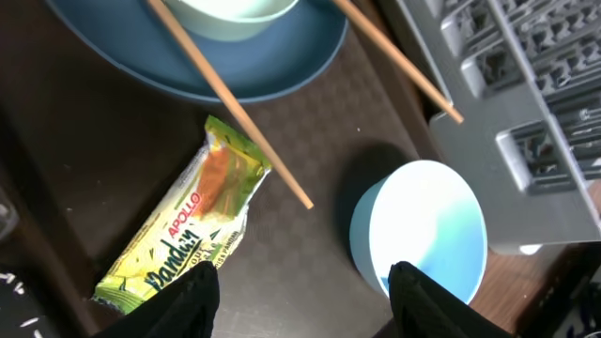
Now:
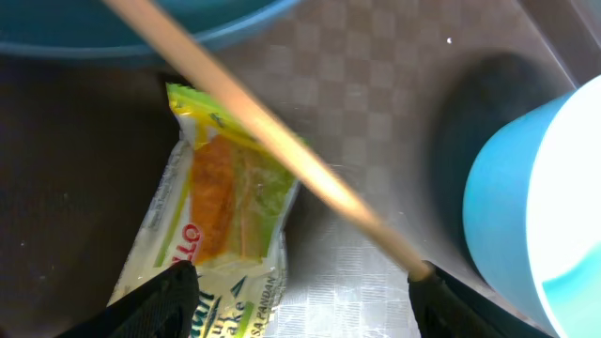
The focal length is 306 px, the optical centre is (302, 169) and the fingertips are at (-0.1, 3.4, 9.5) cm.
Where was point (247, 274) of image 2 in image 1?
[222, 227]
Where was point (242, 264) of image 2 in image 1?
[221, 220]
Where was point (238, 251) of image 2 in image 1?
[221, 211]
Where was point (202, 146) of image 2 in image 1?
[215, 151]
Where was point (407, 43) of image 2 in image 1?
[335, 125]
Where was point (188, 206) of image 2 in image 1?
[197, 182]
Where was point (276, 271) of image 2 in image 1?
[239, 227]
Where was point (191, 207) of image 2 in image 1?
[198, 183]
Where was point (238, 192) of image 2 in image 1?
[229, 179]
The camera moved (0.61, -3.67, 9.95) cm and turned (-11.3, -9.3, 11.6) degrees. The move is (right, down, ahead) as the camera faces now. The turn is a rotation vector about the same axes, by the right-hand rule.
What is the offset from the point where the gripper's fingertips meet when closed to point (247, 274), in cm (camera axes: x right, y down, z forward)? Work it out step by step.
In image 1: (222, 227)
Lens distortion: small
With the camera's turn undone = (222, 227) rotated by (11.3, 9.3, -11.6) degrees = (281, 175)
Parallax in y = 175 − 274 = -99 px
Pixels from centre = 175 − 169 = 6 px
Depth = (focal length × move down − pixels from centre × move ahead) / parallax = (306 × (-3.67) − 6 × 9.95) / (-99) = (-1123.02 − 59.7) / (-99) = -1182.72 / (-99) = 11.9 cm
Right of the camera = (x − centre x) × depth / focal length = (247 − 302) × 11.9 / 306 = -2.1 cm
Down from the camera = (y − centre y) × depth / focal length = (274 − 169) × 11.9 / 306 = 4.1 cm
Offset = (right, down, depth) − fingertips = (-2.1, 4.1, 11.9) − (-0.1, 3.4, 9.5) = (-2.0, 0.7, 2.4) cm
Between the fingers? no
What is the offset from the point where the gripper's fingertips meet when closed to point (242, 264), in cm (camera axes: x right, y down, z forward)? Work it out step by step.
In image 1: (221, 220)
Lens distortion: small
With the camera's turn undone = (221, 220) rotated by (11.3, 9.3, -11.6) degrees = (278, 169)
Parallax in y = 169 − 264 = -95 px
Pixels from centre = 169 − 169 = 0 px
Depth = (focal length × move down − pixels from centre × move ahead) / parallax = (306 × (-3.67) − 0 × 9.95) / (-95) = (-1123.02 − 0) / (-95) = -1123.02 / (-95) = 11.8 cm
Right of the camera = (x − centre x) × depth / focal length = (242 − 302) × 11.8 / 306 = -2.3 cm
Down from the camera = (y − centre y) × depth / focal length = (264 − 169) × 11.8 / 306 = 3.7 cm
Offset = (right, down, depth) − fingertips = (-2.3, 3.7, 11.8) − (-0.1, 3.4, 9.5) = (-2.2, 0.3, 2.3) cm
Between the fingers? no
